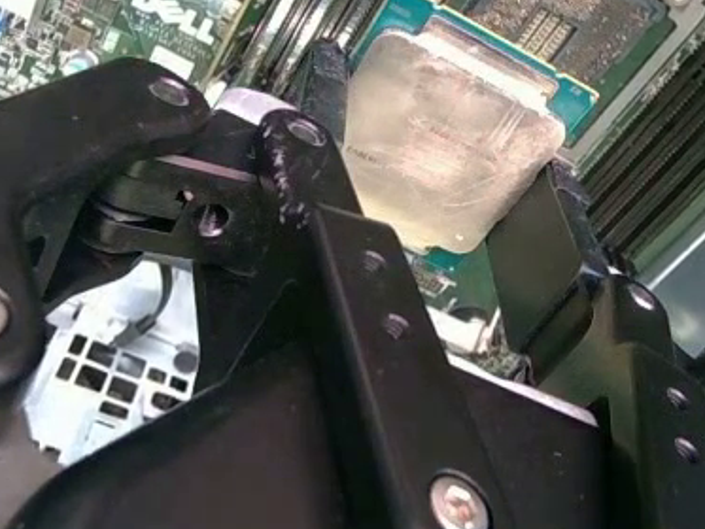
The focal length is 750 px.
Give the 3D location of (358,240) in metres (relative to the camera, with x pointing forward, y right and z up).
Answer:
(0.089, 0.001, 0.003)

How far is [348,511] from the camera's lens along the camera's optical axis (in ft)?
0.219

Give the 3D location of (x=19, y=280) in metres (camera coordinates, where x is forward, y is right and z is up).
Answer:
(0.068, -0.029, -0.001)

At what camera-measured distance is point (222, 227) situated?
10.8 cm

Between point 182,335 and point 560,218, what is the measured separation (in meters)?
0.229

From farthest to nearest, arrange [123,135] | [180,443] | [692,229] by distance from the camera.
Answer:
[692,229], [123,135], [180,443]

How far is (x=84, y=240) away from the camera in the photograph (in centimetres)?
10.0

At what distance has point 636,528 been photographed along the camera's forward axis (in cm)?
7.5

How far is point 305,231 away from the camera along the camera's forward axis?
9.0cm

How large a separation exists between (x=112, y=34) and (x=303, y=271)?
0.173 m

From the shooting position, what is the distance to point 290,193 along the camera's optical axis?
0.098m

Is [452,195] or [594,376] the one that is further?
[452,195]

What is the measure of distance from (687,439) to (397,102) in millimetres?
77

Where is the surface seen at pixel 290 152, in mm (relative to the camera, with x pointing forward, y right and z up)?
(106, -9, 16)

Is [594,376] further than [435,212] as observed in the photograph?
No

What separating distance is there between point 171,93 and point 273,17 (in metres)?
0.126

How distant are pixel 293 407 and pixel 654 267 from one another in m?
0.233

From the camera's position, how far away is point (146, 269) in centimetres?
31.0

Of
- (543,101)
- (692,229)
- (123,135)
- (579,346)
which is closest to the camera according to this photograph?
(123,135)

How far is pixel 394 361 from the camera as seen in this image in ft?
0.246

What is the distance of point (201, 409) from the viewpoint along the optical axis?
6.9cm

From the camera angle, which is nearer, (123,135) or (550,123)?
(123,135)

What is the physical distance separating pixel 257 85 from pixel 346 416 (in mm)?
178
